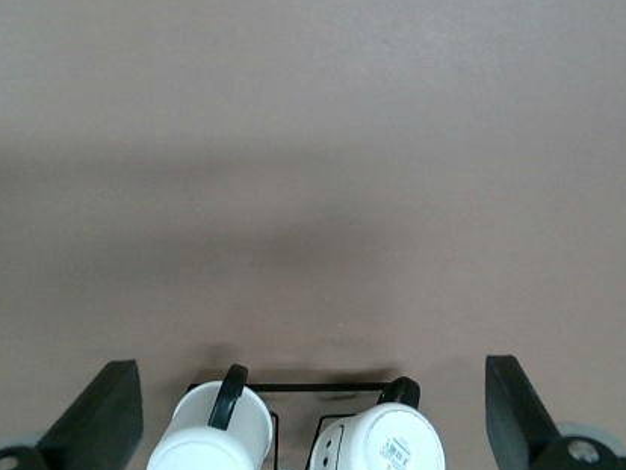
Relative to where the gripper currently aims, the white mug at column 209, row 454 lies 9.6 cm left and 20.0 cm down.
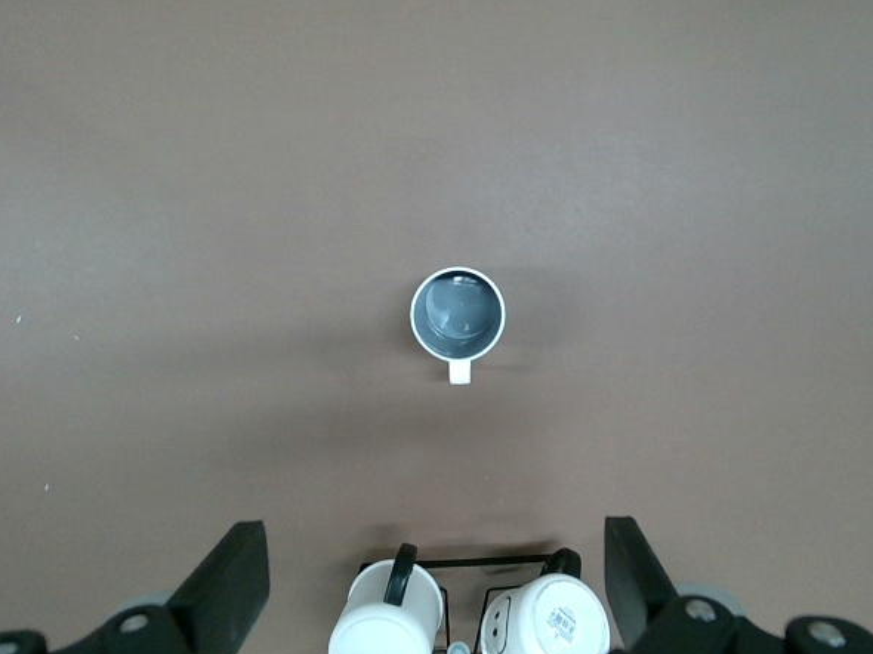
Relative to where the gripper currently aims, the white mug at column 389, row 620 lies 5.6 cm left and 22.1 cm down.
